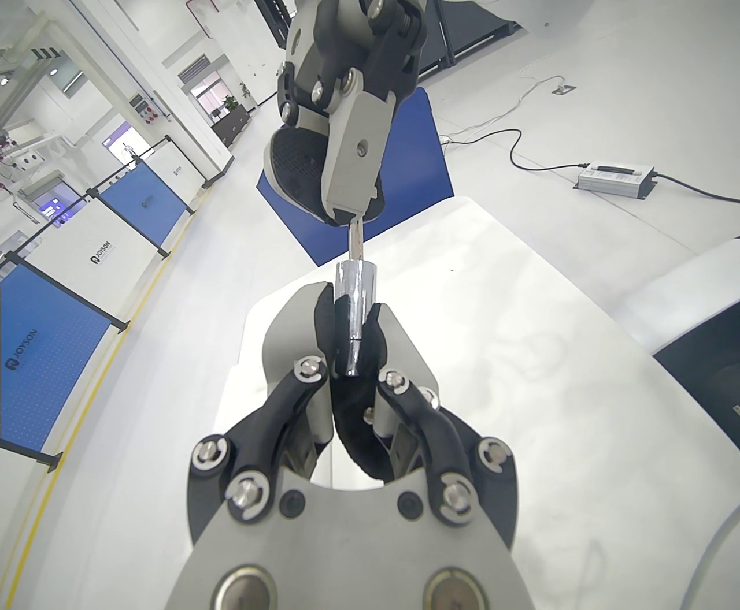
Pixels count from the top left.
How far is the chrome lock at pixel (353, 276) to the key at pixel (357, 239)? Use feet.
0.1 ft
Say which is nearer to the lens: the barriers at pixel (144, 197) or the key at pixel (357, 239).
The key
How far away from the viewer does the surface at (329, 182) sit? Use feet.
0.4 ft
